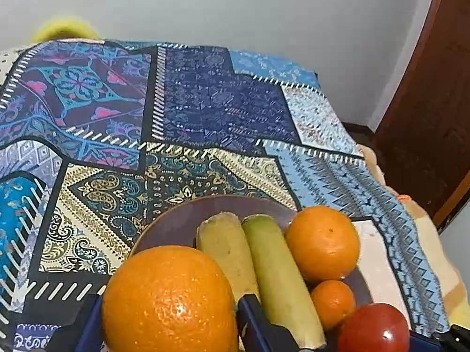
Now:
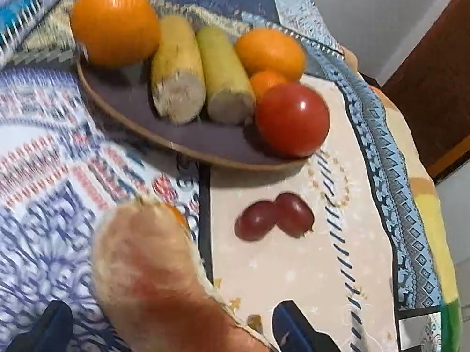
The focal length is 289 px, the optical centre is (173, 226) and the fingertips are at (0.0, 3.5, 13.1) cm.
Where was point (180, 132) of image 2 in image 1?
out of view
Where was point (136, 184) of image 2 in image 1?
out of view
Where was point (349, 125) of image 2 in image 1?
[392, 278]
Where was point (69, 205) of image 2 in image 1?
out of view
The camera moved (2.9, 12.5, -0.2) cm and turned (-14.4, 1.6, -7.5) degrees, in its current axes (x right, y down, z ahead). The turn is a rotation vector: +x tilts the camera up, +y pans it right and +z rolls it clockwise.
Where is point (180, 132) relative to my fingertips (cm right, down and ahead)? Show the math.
Match in image 1: out of view, so can't triangulate
Depth: about 16.8 cm
Right of the camera: about 0.4 cm
Down from the camera: about -5.7 cm
From the fingertips = (right, down, depth) - fingertips = (0.4, -5.7, 16.8) - (0.0, 3.5, 13.1) = (0.4, -9.2, 3.7) cm
Is that point where the fingertips would close? no
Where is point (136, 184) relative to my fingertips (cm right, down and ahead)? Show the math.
Match in image 1: out of view, so can't triangulate
Depth: about 15.7 cm
Right of the camera = (x - centre x) * depth / focal length = (136 - 173) * 15.7 / 289 = -2.0 cm
Down from the camera = (y - centre y) * depth / focal length = (184 - 226) * 15.7 / 289 = -2.3 cm
From the fingertips = (right, down, depth) - fingertips = (-2.0, -2.3, 15.7) - (0.0, 3.5, 13.1) = (-2.0, -5.8, 2.6) cm
Is that point where the fingertips would close? no
